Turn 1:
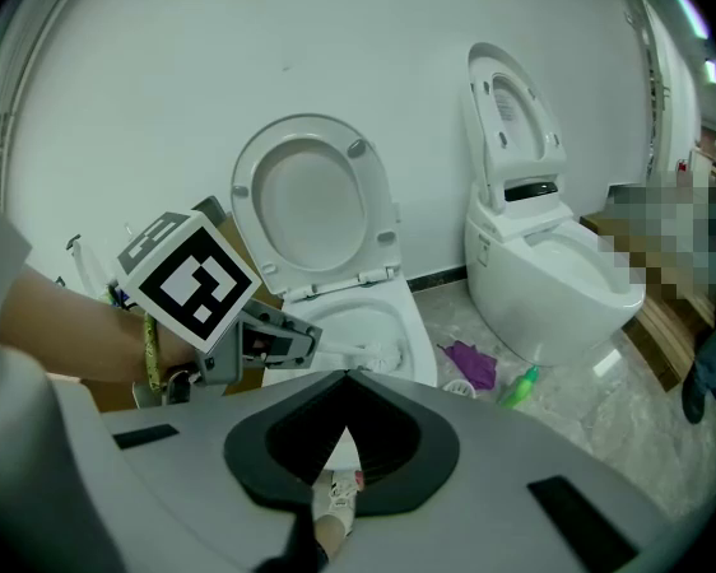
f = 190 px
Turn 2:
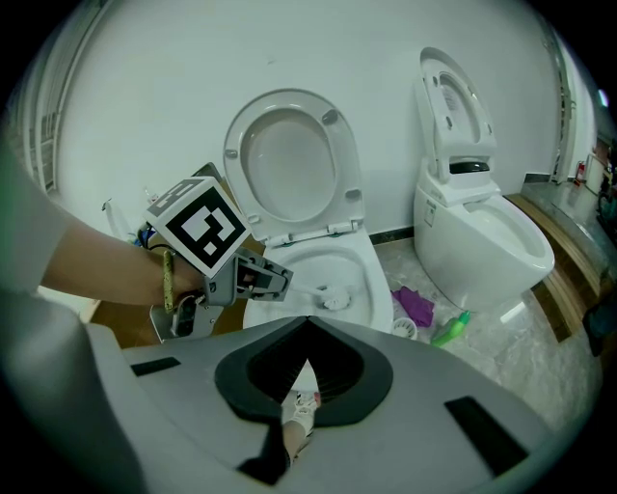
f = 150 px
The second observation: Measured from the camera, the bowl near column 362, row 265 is 37.1 cm away.
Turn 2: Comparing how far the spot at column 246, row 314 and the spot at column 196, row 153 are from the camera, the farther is the spot at column 196, row 153.
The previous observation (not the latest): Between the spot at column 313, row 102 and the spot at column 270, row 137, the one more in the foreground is the spot at column 270, row 137.
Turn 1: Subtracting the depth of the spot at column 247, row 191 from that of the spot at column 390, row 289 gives 13.1 cm.
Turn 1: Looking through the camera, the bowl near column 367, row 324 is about 54.5 cm away.
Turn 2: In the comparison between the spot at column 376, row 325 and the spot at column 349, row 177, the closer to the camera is the spot at column 376, row 325.
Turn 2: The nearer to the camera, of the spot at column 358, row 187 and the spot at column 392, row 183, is the spot at column 358, row 187.
